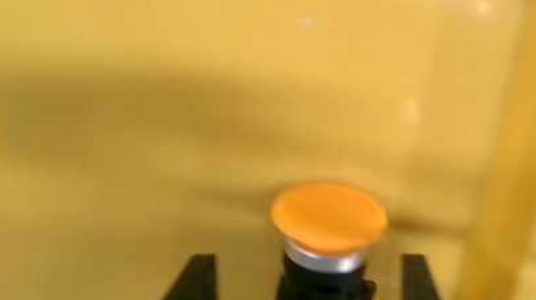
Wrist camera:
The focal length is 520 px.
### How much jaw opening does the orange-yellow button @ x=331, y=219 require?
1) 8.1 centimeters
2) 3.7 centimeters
2)

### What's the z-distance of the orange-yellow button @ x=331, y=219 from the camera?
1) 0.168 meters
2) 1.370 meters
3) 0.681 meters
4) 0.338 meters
1)

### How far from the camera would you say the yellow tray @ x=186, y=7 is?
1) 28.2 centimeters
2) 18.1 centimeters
2)

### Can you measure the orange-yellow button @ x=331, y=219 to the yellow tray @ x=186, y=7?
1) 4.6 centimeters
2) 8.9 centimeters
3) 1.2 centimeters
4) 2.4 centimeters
2)

